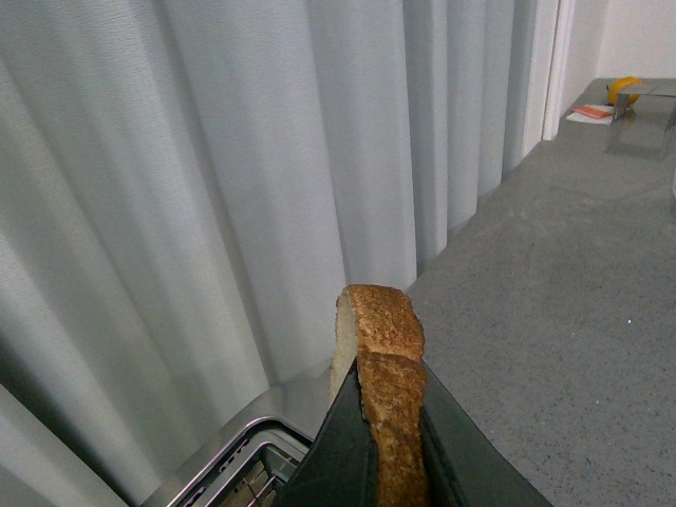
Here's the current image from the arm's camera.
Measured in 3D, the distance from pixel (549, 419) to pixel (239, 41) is 43.9 centimetres.
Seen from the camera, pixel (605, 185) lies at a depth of 73.1 centimetres.
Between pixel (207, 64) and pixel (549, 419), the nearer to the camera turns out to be pixel (207, 64).
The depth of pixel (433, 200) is 60.5 centimetres.
